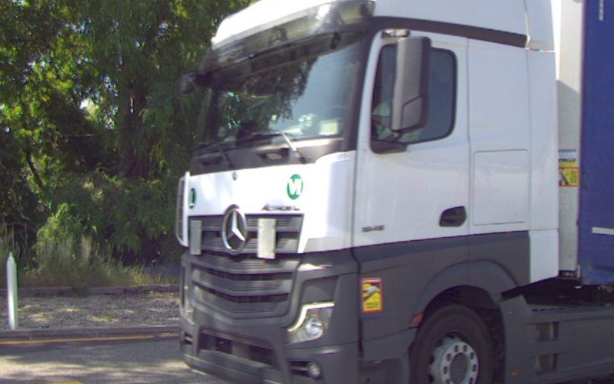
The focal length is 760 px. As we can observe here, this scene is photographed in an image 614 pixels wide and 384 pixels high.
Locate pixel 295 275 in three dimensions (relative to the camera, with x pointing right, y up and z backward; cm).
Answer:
(-13, -75, -710)

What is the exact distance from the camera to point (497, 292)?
6.68m

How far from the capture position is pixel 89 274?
1547cm

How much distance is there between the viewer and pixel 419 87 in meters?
8.59

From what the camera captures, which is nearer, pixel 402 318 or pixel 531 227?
pixel 402 318

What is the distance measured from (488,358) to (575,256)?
144 cm

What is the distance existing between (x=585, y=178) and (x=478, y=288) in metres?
1.73

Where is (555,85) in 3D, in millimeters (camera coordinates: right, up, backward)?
(2159, 887, -7119)

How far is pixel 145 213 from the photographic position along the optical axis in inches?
727

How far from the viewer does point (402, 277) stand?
6192 mm

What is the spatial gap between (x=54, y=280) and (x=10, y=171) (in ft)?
19.7

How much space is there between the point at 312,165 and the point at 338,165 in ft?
0.88

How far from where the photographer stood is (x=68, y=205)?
61.9 ft

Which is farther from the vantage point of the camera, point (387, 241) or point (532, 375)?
point (532, 375)

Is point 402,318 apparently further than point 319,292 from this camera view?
No

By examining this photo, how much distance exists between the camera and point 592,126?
24.5 feet

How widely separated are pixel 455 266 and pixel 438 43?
172cm

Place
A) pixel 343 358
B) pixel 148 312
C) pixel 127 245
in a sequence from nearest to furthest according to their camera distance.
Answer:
1. pixel 343 358
2. pixel 148 312
3. pixel 127 245

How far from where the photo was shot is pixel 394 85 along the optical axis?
865 centimetres

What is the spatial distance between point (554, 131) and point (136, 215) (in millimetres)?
13468

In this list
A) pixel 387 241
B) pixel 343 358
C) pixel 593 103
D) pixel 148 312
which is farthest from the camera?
pixel 148 312

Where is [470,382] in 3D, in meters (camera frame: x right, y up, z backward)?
(1.32, -1.51, -6.40)

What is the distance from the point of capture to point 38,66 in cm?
2485
